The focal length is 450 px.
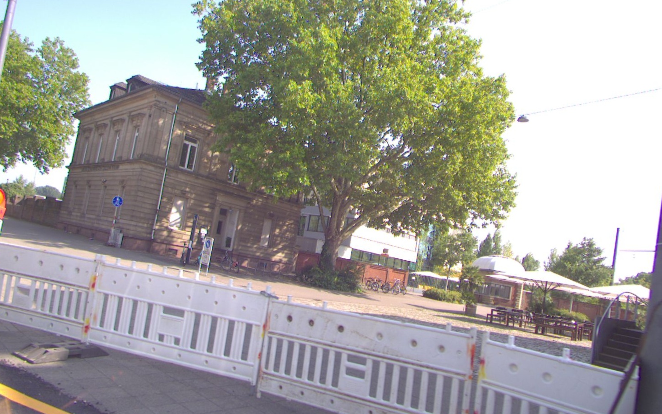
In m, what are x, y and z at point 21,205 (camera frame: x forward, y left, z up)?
(49.96, 33.62, 0.09)

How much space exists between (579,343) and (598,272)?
27.7 meters

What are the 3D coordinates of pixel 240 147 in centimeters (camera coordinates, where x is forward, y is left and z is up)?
(2705, 536, 335)

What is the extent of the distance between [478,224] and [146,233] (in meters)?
20.3

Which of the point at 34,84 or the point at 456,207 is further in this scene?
the point at 34,84

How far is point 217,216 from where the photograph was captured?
31472 millimetres

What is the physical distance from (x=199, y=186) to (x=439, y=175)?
1574 cm

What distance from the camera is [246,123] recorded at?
27150mm

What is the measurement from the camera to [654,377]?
8.62 meters

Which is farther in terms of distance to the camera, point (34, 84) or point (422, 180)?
point (34, 84)

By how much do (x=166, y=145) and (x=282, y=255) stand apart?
11873 mm

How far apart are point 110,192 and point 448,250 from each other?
26.6 metres

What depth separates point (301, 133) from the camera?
22.7 metres

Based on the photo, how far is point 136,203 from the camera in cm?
2780

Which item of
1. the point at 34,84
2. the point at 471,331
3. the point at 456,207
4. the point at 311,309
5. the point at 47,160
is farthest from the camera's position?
the point at 47,160

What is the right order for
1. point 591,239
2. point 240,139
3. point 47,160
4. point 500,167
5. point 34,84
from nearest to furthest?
1. point 240,139
2. point 500,167
3. point 34,84
4. point 591,239
5. point 47,160

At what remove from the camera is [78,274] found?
210 inches

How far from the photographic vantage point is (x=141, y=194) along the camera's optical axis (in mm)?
27855

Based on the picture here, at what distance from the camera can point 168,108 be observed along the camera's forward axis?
2903cm

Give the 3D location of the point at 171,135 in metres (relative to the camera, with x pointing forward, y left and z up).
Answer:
(29.18, 10.13, 4.33)

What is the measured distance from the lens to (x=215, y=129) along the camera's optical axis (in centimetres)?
2658

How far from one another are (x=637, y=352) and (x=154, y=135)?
2691 centimetres

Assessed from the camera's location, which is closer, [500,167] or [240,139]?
[240,139]
